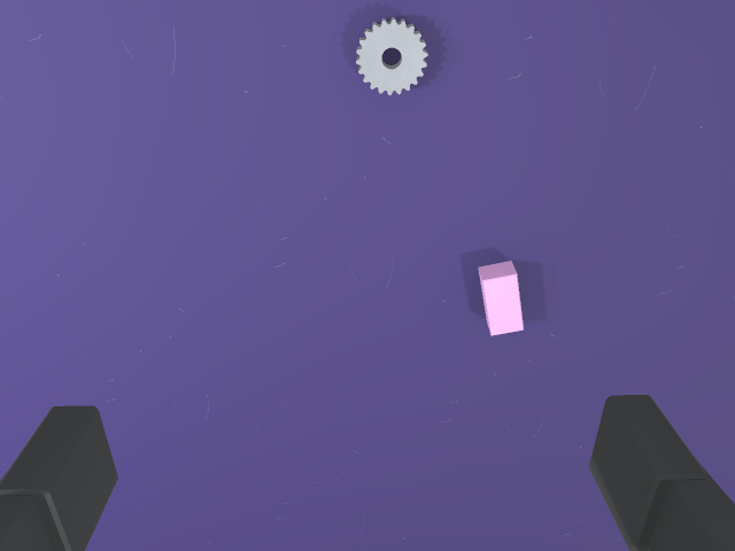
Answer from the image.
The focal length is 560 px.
the block near [501, 297] forward distance from tips along the gripper's pointing direction = 20.5 centimetres
the spot at [481, 465] lateral side vs the fingertips = Right
Own-frame vertical fingertip shift toward the gear near [396, 40] = Up
left/right shift for the spot at [673, 189] = Right: 17.7 centimetres
left or right from the jaws to the gear near [396, 40] = Right
wrist-cam fingertip alignment to the spot at [434, 14] = Right: 4.0 centimetres / up: 5.8 centimetres
